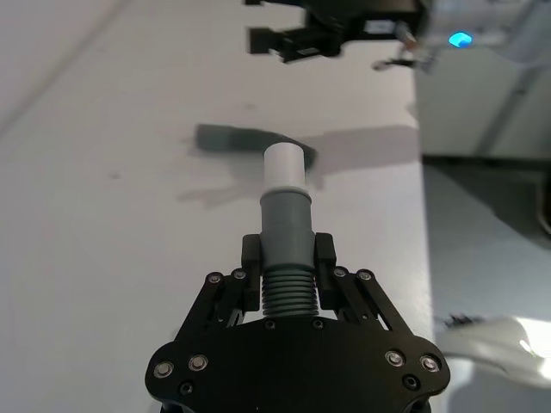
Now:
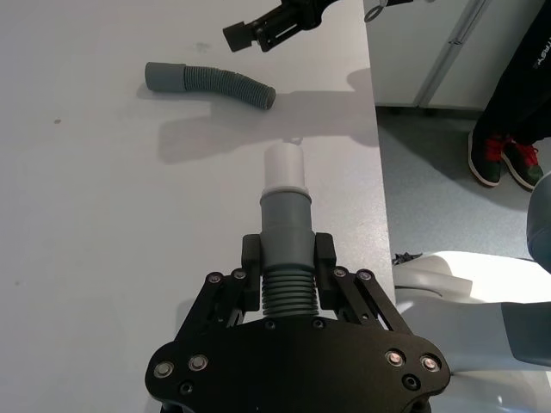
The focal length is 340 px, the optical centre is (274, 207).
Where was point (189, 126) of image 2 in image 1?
[232, 183]
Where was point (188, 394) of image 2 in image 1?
on the gripper
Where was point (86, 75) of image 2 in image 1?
[145, 134]
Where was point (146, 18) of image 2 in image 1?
[203, 82]
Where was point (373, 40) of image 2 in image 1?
[428, 92]
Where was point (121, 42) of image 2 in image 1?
[179, 104]
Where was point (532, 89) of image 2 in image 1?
out of view
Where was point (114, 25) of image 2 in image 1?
[175, 89]
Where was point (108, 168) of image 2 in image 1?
[154, 221]
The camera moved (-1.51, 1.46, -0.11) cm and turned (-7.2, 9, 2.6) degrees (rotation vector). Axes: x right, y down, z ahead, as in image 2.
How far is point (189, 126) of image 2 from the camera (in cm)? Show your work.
Same point in image 1: (232, 183)
Lens distortion: small
Without the rotation = (232, 183) rotated by (7.2, -9, -2.6) degrees = (173, 141)
Disparity in x = 173 - 189 = -16 px
Pixels from centre = 173 - 274 = -101 px
Depth = (focal length * move right - pixels from centre * move ahead) / disparity = (340 * (-1.51) - (-101) * (-0.11)) / (-16) = (-513.4 - 11.11) / (-16) = -524.51 / (-16) = 32.8 cm
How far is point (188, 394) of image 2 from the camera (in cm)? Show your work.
Same point in image 1: it moves with the camera, so can't triangulate
Estimated depth: about 9.9 cm
